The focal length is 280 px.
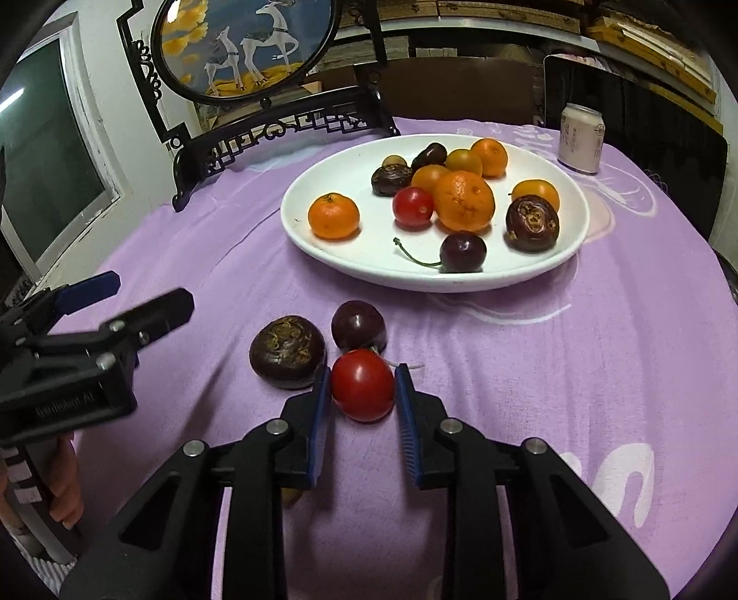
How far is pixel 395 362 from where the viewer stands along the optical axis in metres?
0.144

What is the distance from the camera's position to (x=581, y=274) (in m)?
0.157

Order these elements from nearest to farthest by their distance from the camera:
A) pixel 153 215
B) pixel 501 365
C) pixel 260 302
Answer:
pixel 501 365 → pixel 260 302 → pixel 153 215

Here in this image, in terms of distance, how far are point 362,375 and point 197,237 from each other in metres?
0.277

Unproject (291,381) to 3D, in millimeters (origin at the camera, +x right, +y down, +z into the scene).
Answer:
(-36, 39, 131)

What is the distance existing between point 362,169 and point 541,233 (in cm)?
20.3

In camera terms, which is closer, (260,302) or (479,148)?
(260,302)

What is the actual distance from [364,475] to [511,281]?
0.382ft

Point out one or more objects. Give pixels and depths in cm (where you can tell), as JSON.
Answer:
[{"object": "red tomato", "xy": [362, 384], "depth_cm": 11.4}, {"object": "plate", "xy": [323, 249]}, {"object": "yellowish fruit", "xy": [291, 496], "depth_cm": 10.4}, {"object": "cloth", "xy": [531, 369], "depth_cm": 12.5}]

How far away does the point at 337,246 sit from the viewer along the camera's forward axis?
8.03 inches

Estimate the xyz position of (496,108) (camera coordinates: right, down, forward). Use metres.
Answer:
(0.472, -0.693, 0.768)

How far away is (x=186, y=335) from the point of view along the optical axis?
0.597 feet

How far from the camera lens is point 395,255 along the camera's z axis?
0.630 ft

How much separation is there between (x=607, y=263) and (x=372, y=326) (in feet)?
0.615

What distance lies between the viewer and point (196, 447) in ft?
0.206

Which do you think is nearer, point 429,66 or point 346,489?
point 346,489

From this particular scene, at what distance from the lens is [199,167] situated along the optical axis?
16.38 inches

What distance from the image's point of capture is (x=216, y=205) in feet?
1.102
